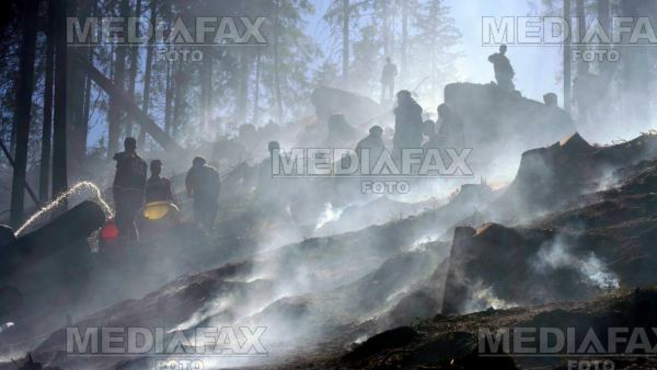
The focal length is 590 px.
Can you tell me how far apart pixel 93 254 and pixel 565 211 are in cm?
1054

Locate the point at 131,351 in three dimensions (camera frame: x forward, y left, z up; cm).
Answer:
(921, 306, -258)

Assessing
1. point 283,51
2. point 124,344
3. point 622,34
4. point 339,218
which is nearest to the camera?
point 124,344

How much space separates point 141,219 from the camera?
1539 cm

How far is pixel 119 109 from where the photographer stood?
28.4 metres

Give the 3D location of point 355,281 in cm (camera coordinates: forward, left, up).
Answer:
(1088, -49, -176)

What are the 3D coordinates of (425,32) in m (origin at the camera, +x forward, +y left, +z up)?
(49.25, -8.08, 12.65)

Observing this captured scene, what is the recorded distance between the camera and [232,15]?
104 feet

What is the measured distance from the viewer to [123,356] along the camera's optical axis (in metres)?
9.13

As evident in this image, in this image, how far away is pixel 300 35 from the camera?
3800 cm

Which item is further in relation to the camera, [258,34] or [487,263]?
[258,34]

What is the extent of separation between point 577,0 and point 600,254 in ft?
79.8

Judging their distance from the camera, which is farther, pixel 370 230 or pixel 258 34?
pixel 258 34

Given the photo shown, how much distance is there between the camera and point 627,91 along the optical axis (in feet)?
91.7

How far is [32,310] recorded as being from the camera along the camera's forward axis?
502 inches

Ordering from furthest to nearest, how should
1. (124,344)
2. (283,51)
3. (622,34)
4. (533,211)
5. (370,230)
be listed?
(283,51), (622,34), (370,230), (533,211), (124,344)

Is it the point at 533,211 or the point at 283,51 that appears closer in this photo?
the point at 533,211

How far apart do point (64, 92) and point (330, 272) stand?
333 inches

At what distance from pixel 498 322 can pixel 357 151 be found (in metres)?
14.8

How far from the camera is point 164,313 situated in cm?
1071

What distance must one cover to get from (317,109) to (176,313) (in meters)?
25.4

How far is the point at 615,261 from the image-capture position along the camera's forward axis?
25.3 ft

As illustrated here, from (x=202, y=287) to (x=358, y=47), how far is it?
37.8 m
